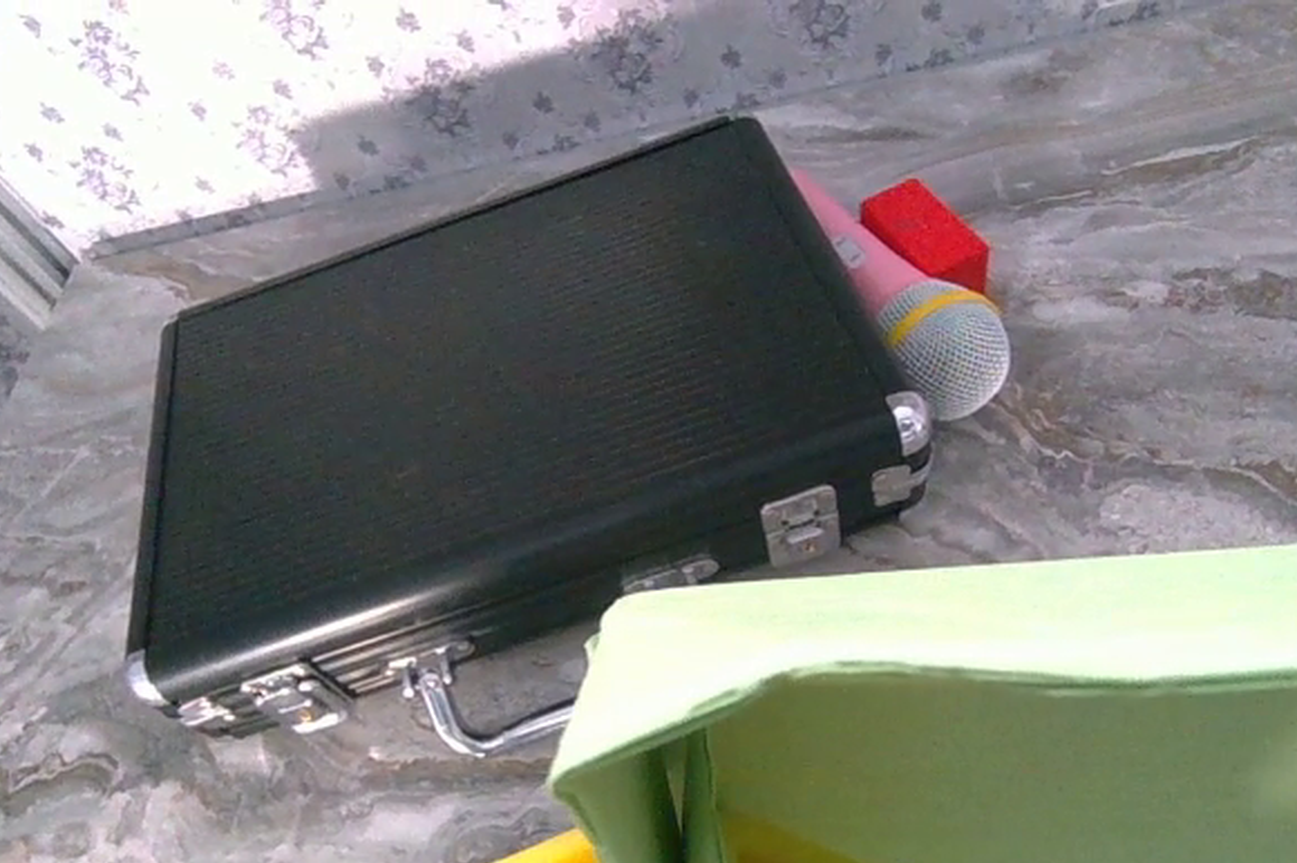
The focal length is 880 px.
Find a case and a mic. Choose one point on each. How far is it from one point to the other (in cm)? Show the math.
Case: at (613, 381), depth ≈ 32.7 cm
Mic: at (947, 340), depth ≈ 32.7 cm
Gap across the image ≈ 12.5 cm
Depth gap = 32.7 − 32.7 = 0.0 cm
Straight-line distance = √(gap across the image² + depth gap²) = √(12.5² + 0.0²) = 12.5 cm
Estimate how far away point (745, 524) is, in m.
0.31
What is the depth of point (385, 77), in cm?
51.5
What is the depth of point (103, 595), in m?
0.42
